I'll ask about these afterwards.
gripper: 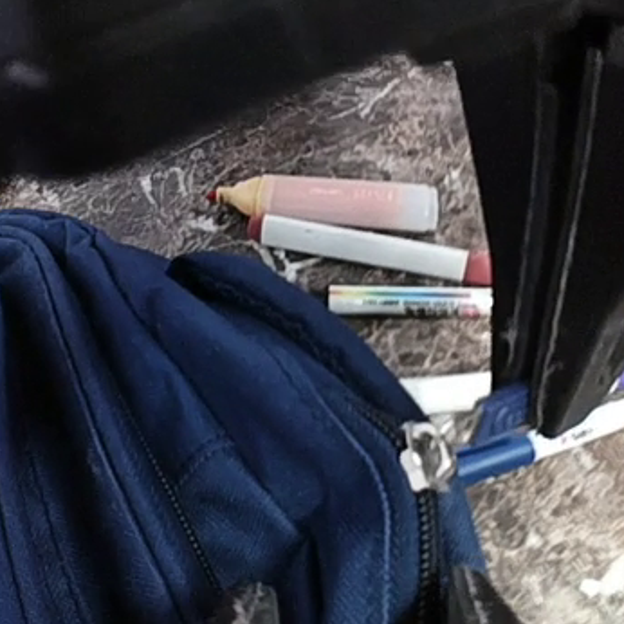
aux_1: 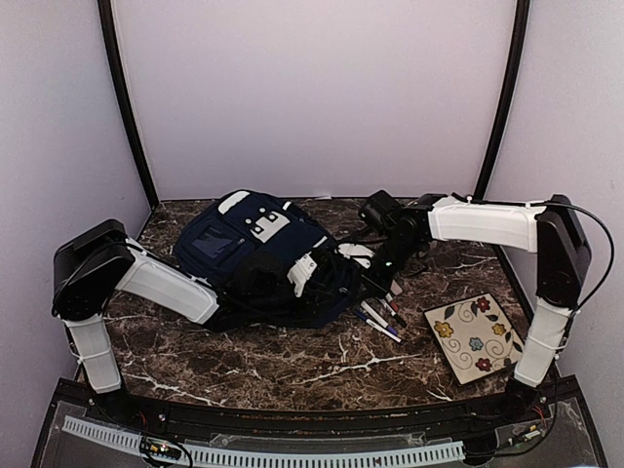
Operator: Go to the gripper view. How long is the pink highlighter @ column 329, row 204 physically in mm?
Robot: 100 millimeters.
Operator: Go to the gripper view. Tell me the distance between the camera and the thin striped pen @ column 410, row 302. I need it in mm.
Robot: 236 millimeters.
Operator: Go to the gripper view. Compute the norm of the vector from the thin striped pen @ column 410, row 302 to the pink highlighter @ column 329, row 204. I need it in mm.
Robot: 60 millimeters.
